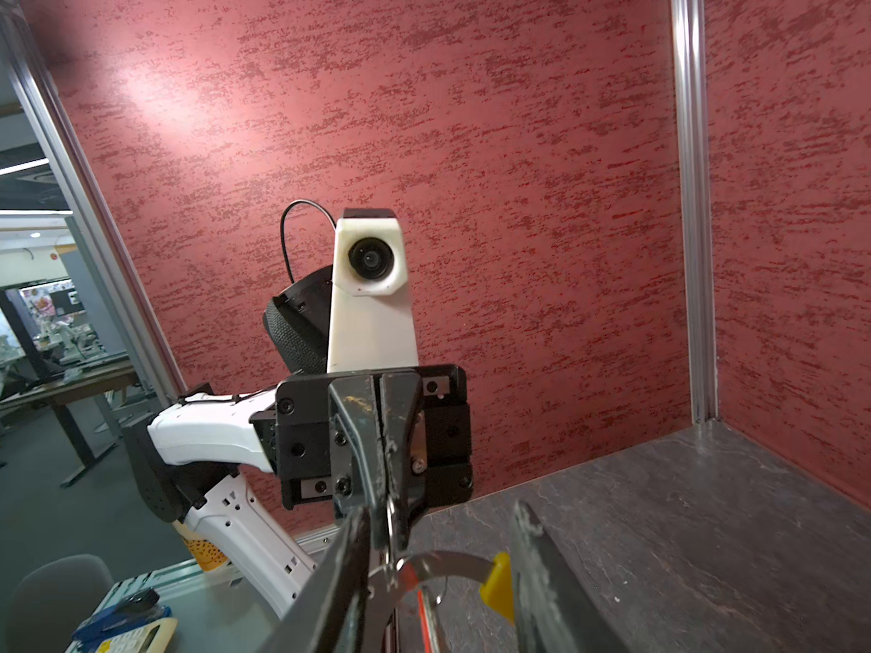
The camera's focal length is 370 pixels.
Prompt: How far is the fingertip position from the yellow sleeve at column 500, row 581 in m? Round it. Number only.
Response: 0.03

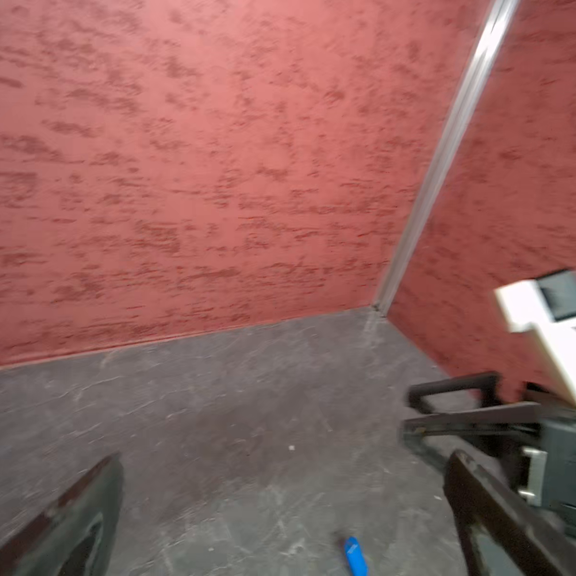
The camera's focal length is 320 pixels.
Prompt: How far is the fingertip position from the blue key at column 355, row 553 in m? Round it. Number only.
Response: 0.39

